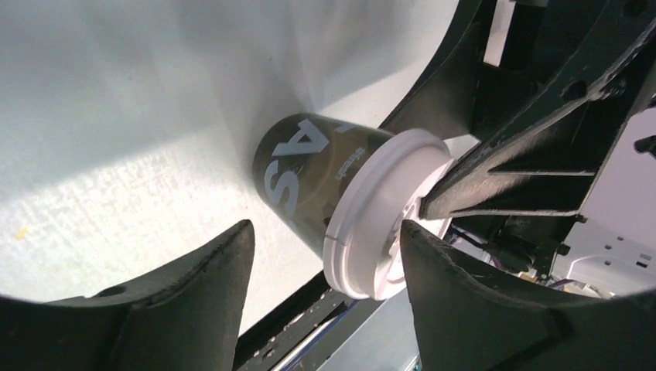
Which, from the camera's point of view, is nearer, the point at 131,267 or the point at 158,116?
the point at 158,116

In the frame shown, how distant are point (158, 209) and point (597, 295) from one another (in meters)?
0.439

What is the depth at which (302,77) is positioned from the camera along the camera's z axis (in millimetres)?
203

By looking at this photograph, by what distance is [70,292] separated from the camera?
159 millimetres

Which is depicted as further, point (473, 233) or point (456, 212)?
point (473, 233)

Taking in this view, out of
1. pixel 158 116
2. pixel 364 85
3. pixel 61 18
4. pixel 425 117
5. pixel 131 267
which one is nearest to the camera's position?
pixel 61 18

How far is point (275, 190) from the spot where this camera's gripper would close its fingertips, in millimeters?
44

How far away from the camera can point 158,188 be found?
0.169 metres

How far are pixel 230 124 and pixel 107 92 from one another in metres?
0.059

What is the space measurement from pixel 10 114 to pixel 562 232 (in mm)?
476

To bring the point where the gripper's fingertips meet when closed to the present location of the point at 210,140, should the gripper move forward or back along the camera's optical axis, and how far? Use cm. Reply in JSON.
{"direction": "forward", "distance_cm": 2.8}

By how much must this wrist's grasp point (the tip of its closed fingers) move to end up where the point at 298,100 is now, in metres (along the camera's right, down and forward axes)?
(-0.018, -0.072, 0.061)

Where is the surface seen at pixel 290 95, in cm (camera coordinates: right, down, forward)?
(-2.4, -5.6, 20.3)

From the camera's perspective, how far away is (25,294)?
0.146m

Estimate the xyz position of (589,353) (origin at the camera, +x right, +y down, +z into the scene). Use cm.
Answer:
(3.5, 2.3, 4.5)

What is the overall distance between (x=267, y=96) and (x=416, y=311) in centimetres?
13.8

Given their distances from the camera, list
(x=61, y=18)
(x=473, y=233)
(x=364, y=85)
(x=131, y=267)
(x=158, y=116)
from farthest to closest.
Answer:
1. (x=473, y=233)
2. (x=364, y=85)
3. (x=131, y=267)
4. (x=158, y=116)
5. (x=61, y=18)

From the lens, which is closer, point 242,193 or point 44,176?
point 44,176

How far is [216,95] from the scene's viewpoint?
16.9cm

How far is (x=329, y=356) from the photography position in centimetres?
40.6

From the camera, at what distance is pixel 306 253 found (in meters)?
0.287

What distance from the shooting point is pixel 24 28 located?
11.2 cm

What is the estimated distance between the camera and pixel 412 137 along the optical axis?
0.468 ft

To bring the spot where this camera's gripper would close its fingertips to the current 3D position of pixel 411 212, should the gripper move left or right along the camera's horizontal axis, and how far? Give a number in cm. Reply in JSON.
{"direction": "right", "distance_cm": 3.8}

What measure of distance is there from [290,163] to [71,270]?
11.5 cm

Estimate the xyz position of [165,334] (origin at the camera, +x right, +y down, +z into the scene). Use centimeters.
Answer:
(-3.4, 3.1, 6.9)

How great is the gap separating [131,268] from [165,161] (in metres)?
0.062
